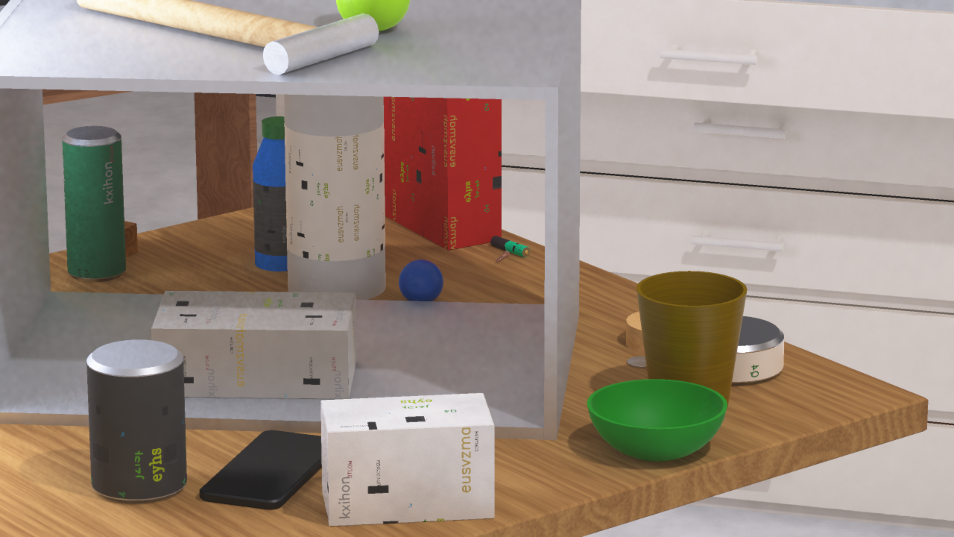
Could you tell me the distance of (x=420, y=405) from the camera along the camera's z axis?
109.97 inches

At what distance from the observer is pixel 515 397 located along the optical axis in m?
2.999

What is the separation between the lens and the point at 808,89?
4.114 m

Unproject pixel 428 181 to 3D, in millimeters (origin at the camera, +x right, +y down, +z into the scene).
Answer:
(-45, -81, 3403)

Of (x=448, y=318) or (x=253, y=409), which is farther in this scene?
(x=448, y=318)

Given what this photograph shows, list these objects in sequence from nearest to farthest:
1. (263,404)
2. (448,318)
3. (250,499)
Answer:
(250,499)
(263,404)
(448,318)

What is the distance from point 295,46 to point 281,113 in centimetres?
299.3

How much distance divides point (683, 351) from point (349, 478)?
0.342 metres

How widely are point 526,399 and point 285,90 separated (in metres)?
0.339

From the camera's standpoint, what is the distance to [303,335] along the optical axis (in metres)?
2.978

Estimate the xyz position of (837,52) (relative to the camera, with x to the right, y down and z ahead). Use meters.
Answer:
(0.403, -0.241, 4.092)

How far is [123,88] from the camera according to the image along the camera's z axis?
2.872 meters

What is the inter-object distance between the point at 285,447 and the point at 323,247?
0.372 metres

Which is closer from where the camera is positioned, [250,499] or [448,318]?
[250,499]

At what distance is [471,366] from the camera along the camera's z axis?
306.8 centimetres

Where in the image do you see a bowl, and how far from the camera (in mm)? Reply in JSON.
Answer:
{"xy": [656, 417], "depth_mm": 2947}

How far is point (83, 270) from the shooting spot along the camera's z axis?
3.303m

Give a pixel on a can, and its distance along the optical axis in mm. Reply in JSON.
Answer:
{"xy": [94, 203], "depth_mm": 3281}

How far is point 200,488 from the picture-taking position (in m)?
2.841
